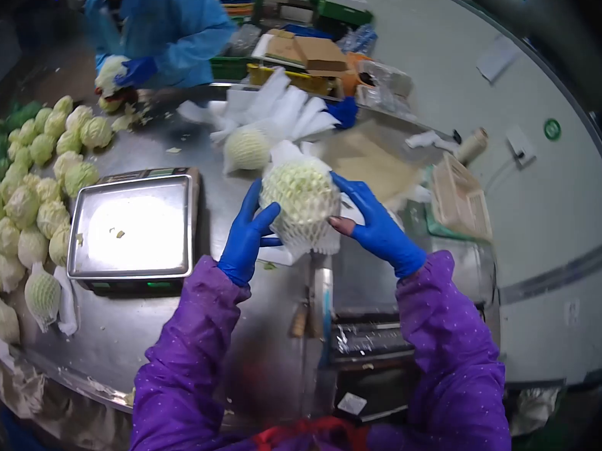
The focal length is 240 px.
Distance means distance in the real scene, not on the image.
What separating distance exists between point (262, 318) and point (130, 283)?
32.3cm

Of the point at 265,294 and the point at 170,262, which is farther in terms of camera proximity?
the point at 265,294

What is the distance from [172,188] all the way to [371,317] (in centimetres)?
51.9

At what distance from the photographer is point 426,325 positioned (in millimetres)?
280

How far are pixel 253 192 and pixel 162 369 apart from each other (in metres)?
0.296

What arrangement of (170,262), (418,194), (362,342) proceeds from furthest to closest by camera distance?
(418,194), (170,262), (362,342)

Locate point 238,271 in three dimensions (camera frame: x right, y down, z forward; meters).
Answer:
(-0.080, 0.060, 0.293)

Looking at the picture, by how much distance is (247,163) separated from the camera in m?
0.592

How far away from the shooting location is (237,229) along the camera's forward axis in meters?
0.315

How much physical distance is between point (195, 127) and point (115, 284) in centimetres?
54.6

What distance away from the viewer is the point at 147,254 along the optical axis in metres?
0.420

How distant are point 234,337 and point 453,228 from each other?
27.40 inches

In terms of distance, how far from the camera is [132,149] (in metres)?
0.603

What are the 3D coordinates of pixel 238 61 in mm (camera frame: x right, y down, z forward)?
(-507, -1416, 1618)

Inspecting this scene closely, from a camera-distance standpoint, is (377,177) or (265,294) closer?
(265,294)

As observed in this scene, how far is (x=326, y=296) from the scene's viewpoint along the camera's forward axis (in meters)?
0.423

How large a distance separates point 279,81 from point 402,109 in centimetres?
90.1

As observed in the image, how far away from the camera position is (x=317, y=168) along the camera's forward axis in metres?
0.331

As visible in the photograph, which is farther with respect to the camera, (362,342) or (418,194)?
(418,194)

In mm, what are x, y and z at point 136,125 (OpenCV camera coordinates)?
(-584, -367, 639)

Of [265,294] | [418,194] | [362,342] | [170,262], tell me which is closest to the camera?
[362,342]

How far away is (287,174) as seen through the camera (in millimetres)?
327

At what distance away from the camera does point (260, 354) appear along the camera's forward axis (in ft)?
1.622
